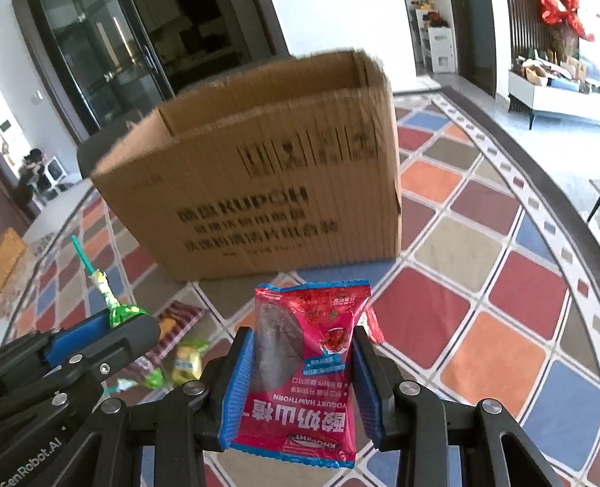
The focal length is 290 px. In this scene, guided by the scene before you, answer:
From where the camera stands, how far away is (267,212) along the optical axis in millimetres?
200

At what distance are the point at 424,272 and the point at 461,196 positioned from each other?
0.110 meters

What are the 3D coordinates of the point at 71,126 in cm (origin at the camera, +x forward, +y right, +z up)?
(136.4, -154.3, 81.5)

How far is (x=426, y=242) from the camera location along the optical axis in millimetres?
239

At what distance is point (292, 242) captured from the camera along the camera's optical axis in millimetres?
224

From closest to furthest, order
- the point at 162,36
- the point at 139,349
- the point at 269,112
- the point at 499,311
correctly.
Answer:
the point at 139,349
the point at 269,112
the point at 499,311
the point at 162,36

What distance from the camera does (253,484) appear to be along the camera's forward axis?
0.138 m

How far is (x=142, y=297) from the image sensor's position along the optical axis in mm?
288

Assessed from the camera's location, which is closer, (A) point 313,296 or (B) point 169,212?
(A) point 313,296

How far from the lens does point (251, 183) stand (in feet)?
0.592

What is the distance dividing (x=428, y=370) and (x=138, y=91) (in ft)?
6.467

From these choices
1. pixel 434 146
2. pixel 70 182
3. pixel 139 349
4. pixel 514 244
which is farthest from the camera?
pixel 70 182

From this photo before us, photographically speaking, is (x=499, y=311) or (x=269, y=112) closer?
(x=269, y=112)

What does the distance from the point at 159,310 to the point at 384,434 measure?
0.882 ft

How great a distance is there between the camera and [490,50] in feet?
5.976

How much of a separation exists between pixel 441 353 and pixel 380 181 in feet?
0.407

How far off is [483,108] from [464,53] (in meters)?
1.142

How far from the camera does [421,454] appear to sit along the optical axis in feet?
0.152

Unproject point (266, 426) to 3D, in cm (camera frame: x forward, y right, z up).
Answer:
(8.9, -1.2, -6.6)

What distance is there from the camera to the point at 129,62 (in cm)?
126.9

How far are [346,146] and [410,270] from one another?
122mm

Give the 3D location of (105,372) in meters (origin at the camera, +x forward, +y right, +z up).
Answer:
(0.086, -0.078, -0.050)
